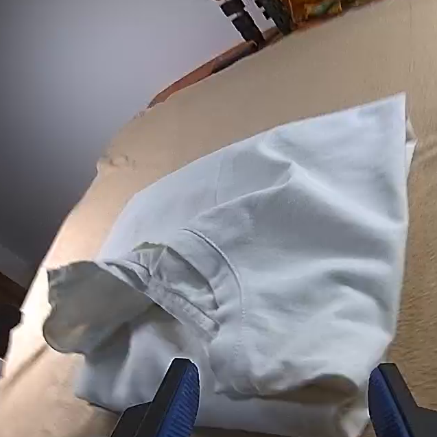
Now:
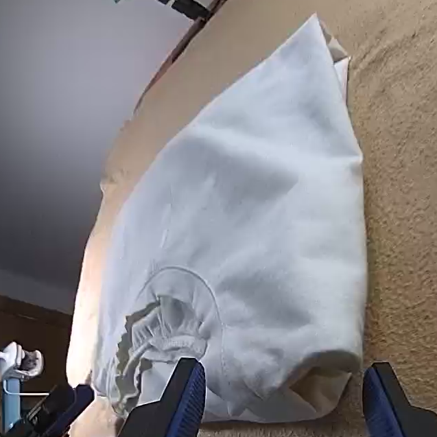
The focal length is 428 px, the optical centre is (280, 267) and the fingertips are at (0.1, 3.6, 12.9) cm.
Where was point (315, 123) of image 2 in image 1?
[381, 186]
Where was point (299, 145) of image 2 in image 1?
[359, 200]
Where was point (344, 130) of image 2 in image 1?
[403, 202]
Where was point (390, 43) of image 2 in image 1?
out of view
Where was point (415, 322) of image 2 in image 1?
out of view
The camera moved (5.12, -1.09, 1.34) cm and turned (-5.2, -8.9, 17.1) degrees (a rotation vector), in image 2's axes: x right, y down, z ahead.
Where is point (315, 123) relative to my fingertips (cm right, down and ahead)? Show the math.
Match in image 1: (381, 186)
Lens distortion: small
With the camera's turn undone = (381, 186) rotated by (5.2, 8.9, -17.1) degrees = (420, 102)
Disparity in x = 420 - 315 = 105 px
Pixels from centre = 420 - 280 = 140 px
Depth = (focal length * move right - pixels from centre * move ahead) / disparity = (428 * 5.12 - 140 * 1.34) / 105 = (2191.36 - 187.6) / 105 = 2003.76 / 105 = 19.1 cm
Right of the camera ~ 1.6 cm
Down from the camera ~ -6.7 cm
Offset = (right, down, depth) - fingertips = (1.6, -6.7, 19.1) - (0.1, 3.6, 12.9) = (1.5, -10.3, 6.2) cm
Would closing now pinch that exact spot? no
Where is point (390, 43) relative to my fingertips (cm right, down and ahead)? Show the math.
Match in image 1: out of view, so can't triangulate
Depth by eye ~ 18.2 cm
Right of the camera ~ 5.3 cm
Down from the camera ~ -10.9 cm
Offset = (right, down, depth) - fingertips = (5.3, -10.9, 18.2) - (0.1, 3.6, 12.9) = (5.2, -14.5, 5.3) cm
Would closing now pinch that exact spot? no
